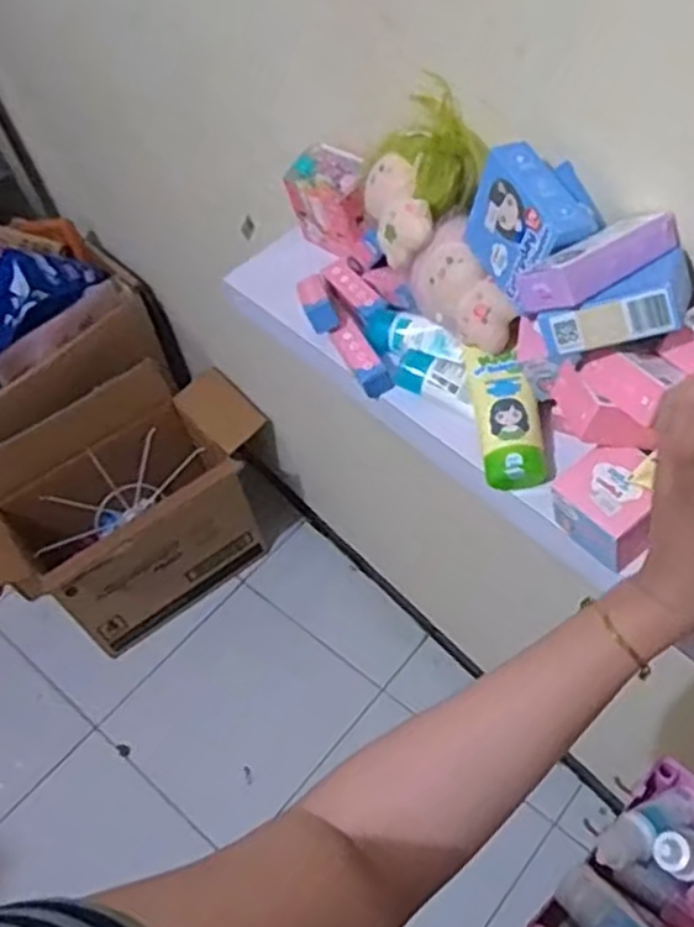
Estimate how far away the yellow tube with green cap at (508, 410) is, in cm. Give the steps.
Edge pixels: (492, 355), (520, 491)
Real size ≈ 10.5 cm
Size in the image = √((520 - 492)² + (491 - 355)²) = 139 px
Focal length ≈ 830 px
Depth = focal length × real size / size in the image = 830 × 10.5 / 139 = 62.7 cm
